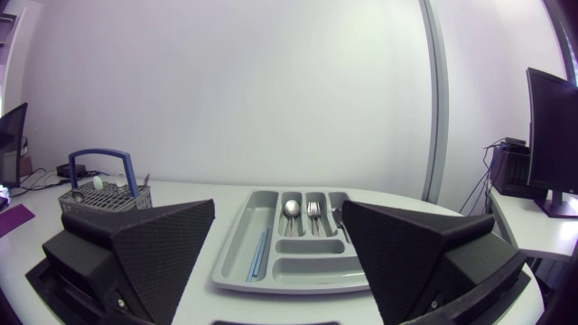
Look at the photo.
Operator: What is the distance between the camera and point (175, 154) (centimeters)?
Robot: roughly 79.6cm
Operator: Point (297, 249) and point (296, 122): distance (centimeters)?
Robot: roughly 51.6cm
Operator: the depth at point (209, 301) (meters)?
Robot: roughly 0.236m
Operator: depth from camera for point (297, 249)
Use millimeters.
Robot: roughly 357mm
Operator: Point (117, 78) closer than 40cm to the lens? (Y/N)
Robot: N
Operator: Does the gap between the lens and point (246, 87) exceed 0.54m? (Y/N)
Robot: Y
